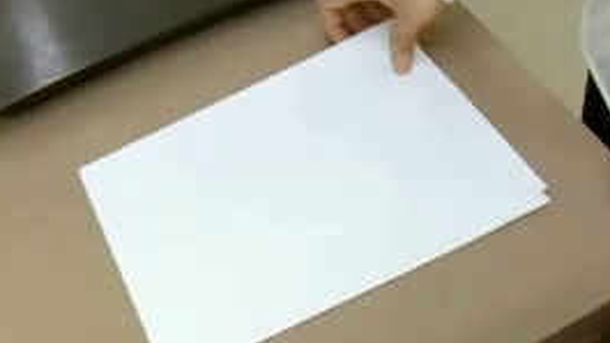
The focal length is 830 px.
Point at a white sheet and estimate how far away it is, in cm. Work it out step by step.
Location: (332, 178)
Endpoints: (123, 278), (476, 108)
Span in pixels = sqrt((476 - 123)^2 + (278 - 108)^2) = 392 px
True span: about 29.7 cm
Distance from the camera = focal length * true span / span in pixels = 830 * 29.7 / 392 = 62.9 cm
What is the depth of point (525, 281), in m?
0.538
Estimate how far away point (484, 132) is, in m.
0.607
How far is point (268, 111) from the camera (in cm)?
64.8
